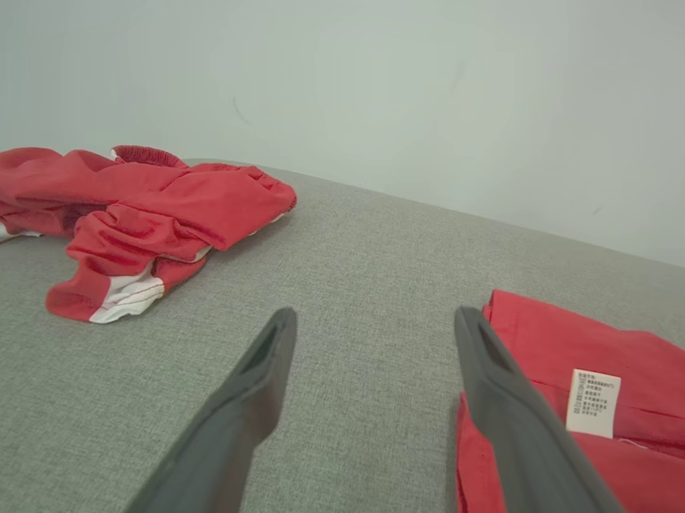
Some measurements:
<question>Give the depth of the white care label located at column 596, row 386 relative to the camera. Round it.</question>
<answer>Roughly 0.20 meters</answer>
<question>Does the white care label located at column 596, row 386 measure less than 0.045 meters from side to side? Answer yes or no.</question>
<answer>Yes</answer>
